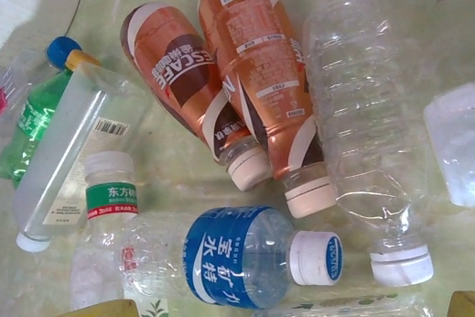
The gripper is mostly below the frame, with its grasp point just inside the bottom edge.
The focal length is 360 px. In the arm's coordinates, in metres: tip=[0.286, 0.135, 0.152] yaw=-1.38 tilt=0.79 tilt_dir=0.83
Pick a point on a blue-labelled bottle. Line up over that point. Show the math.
Blue-labelled bottle: pixel (238, 256)
Spot straight below the gripper: (401, 272)
Gap right in the image ≈ -0.079 m
Gap up in the image ≈ 0.010 m
Image right, in the arm's axes = (cos(yaw), sin(yaw)) = (cos(-1.38), sin(-1.38)) = (0.190, -0.982)
Image up, in the arm's axes = (-sin(yaw), cos(yaw)) = (0.982, 0.190)
Move = gap right · image right + gap up · image up = -0.079 · (0.190, -0.982) + 0.010 · (0.982, 0.190) = (-0.005, 0.079) m
New position = tip + move = (0.286, 0.135) + (-0.005, 0.079) = (0.281, 0.214) m
Length of the move = √((-0.005)² + 0.079²) = 0.079 m
Lined up already (within 0.02 m)? 0.079 ≥ 0.02, so no
